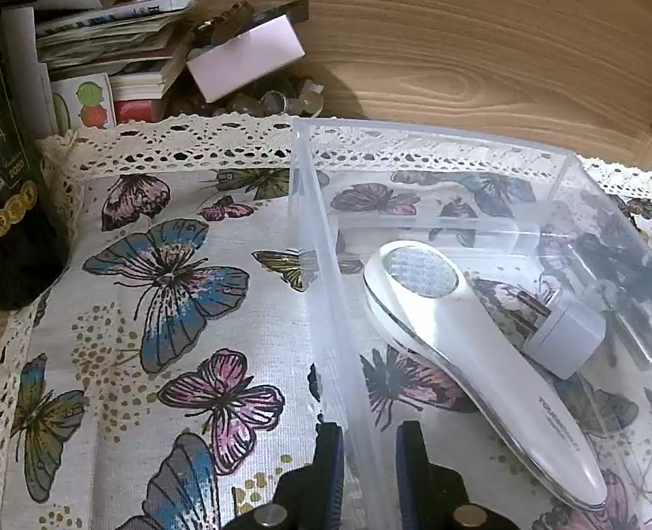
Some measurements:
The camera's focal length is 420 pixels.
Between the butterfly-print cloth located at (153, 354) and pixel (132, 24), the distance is 7.0 in.
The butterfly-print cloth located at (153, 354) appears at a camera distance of 6.9 in.
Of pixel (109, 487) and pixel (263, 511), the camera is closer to pixel (263, 511).
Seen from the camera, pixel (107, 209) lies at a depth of 9.3 in.
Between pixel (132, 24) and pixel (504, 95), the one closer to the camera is pixel (132, 24).
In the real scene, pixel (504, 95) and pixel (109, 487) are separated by 16.9 in, point to point.
